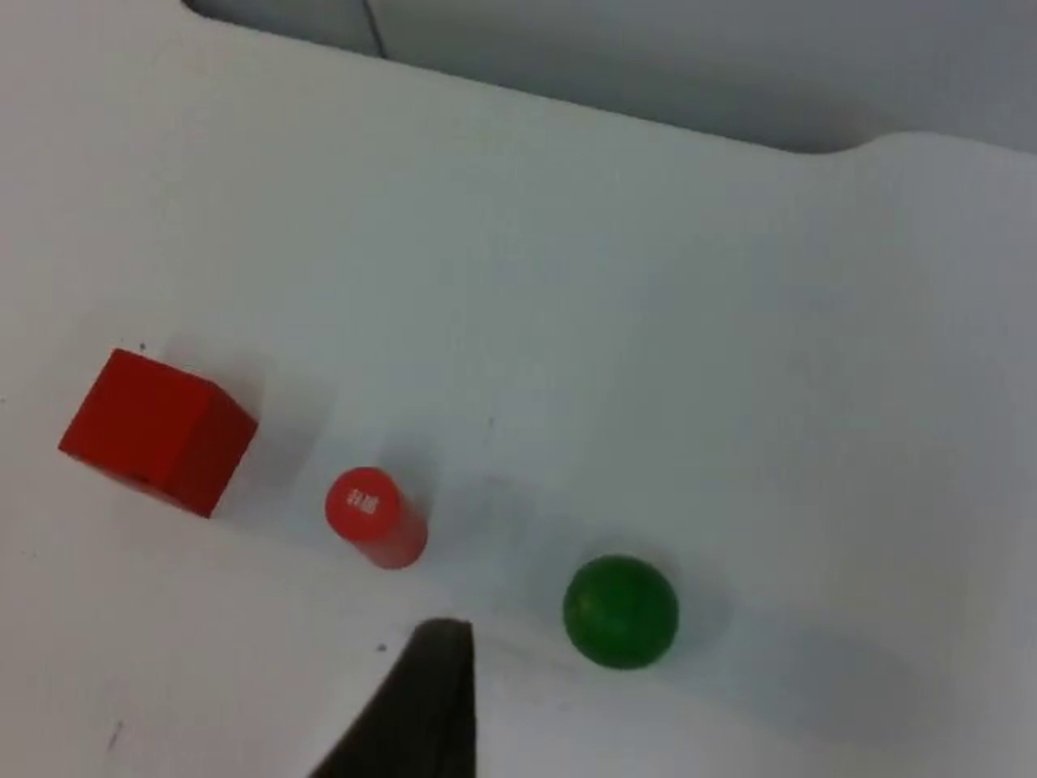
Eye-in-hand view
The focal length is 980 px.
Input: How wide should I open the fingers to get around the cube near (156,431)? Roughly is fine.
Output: 7 cm
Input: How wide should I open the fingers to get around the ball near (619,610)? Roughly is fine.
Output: 4 cm
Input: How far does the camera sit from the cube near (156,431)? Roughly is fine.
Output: 39 cm
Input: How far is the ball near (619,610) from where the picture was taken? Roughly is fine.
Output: 36 cm
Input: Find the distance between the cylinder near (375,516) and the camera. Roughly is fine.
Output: 36 cm
